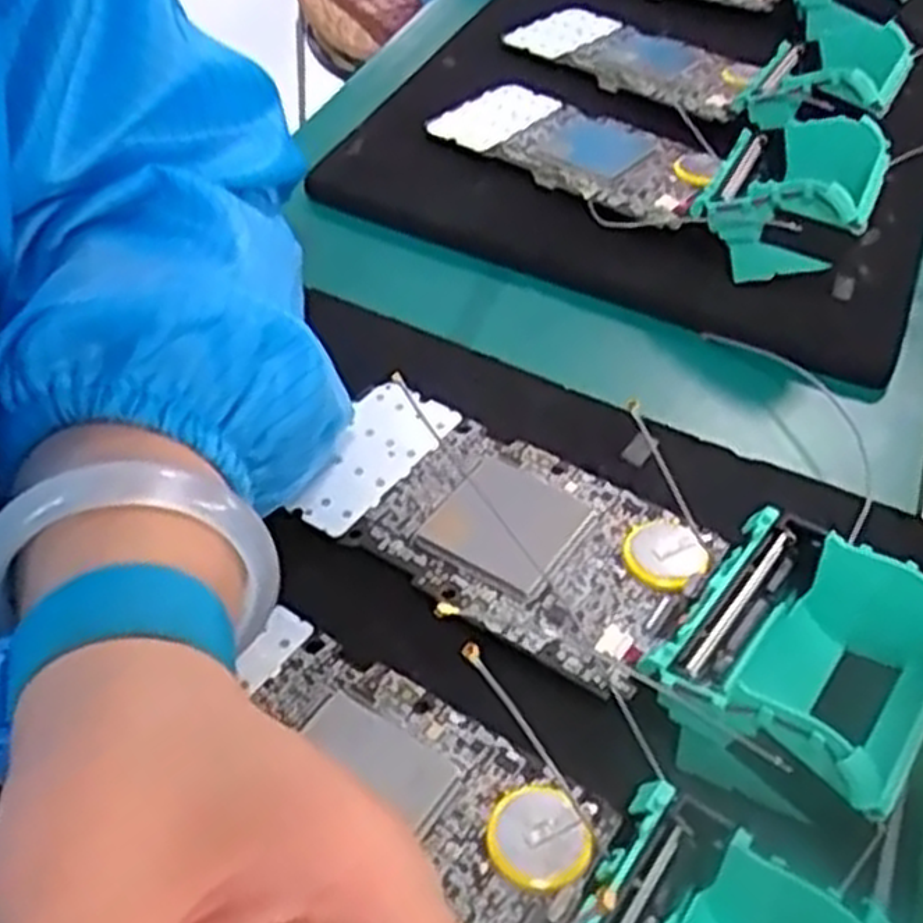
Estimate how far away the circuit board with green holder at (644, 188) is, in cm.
42.0
